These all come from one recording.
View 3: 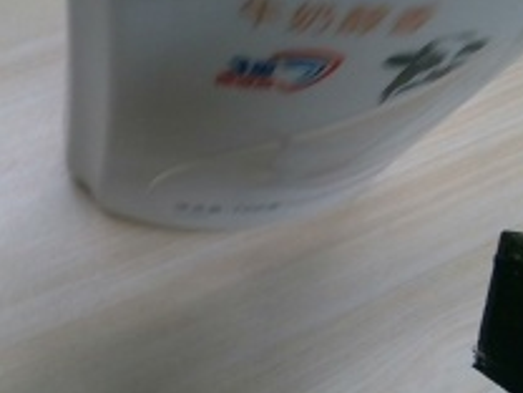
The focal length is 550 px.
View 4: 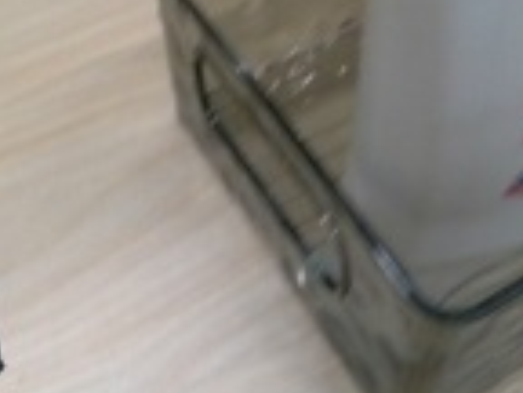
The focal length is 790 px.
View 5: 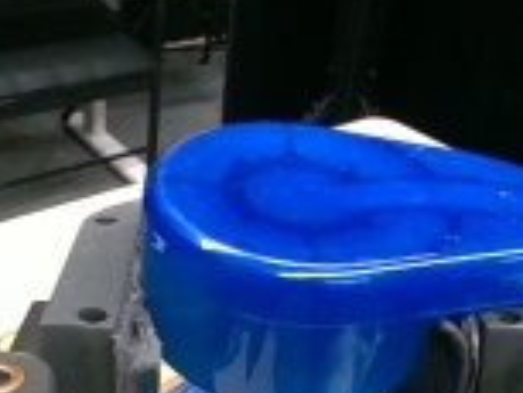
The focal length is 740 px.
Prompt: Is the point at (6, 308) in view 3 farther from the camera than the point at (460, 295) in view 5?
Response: yes

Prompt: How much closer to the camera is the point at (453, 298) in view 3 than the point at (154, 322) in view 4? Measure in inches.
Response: 1.6 inches

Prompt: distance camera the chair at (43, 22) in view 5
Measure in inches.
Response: roughly 56.0 inches

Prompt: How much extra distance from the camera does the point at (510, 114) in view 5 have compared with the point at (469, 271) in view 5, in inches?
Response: roughly 53.3 inches

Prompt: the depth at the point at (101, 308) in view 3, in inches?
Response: roughly 7.0 inches

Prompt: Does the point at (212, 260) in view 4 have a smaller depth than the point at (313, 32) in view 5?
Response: yes

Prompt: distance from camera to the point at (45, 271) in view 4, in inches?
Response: roughly 10.4 inches

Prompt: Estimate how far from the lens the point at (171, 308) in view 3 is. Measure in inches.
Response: roughly 7.3 inches

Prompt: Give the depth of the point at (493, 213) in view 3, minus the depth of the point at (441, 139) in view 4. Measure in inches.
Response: 2.8 inches

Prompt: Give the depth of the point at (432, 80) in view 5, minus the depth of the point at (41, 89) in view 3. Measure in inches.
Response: 53.5 inches

